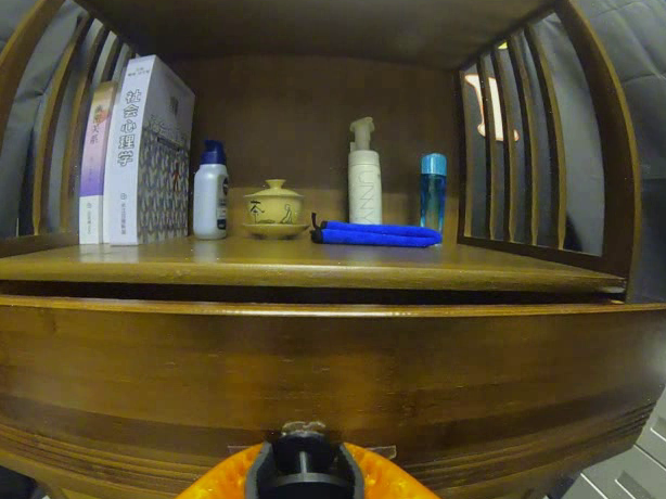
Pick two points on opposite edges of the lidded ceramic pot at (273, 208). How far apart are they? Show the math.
True size: about 6.9 cm
Opposite edges: (246, 209), (305, 209)
Size in the image = 305 - 246 = 59 px
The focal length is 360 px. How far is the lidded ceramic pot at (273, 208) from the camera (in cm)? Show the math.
Depth = focal length * true size / size in the image = 360 * 6.9 / 59 = 42.1 cm
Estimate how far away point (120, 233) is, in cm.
31.4
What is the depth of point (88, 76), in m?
0.269
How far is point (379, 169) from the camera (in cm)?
42.1
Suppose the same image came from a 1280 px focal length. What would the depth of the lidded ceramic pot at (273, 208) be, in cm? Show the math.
Depth = focal length * true size / size in the image = 1280 * 6.9 / 59 = 149.7 cm
